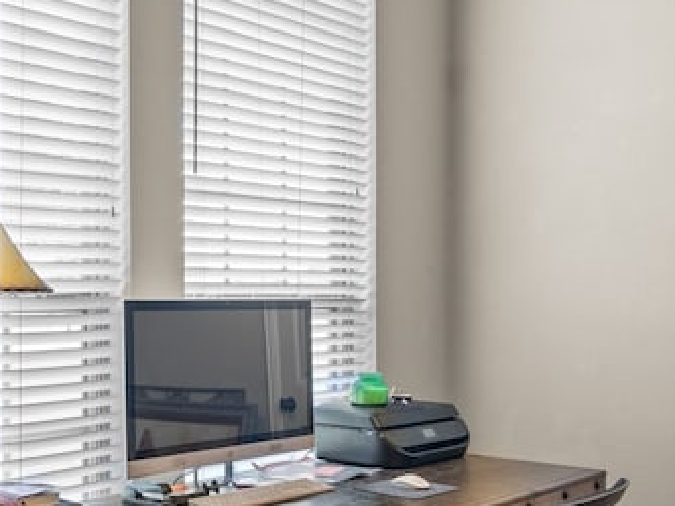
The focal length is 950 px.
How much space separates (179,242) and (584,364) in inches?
62.0

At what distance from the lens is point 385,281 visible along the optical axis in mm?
3490

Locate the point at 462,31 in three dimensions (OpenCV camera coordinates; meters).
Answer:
(0.50, -0.88, 3.80)

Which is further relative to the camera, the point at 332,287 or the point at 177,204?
the point at 332,287

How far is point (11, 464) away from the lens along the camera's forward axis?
90.0 inches

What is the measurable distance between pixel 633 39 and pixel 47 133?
2052 mm

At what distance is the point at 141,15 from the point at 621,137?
1727 mm

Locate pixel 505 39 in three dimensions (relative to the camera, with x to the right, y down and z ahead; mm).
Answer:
(645, -820, 3678)

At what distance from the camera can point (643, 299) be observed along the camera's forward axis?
3.29 m

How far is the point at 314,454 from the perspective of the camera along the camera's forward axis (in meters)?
2.85

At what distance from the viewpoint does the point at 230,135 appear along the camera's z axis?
291cm

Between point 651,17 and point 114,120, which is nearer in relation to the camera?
point 114,120

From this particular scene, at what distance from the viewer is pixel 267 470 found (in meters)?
2.65

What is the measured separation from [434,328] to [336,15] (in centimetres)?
125

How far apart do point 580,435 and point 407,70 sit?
1500 mm

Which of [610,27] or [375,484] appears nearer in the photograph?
[375,484]

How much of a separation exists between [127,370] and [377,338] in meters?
1.48

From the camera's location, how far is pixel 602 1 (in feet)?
11.2

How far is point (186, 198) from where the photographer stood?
2757 millimetres

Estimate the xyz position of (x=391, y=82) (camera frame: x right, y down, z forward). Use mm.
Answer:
(200, -634, 3543)

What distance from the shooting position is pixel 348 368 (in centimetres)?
336
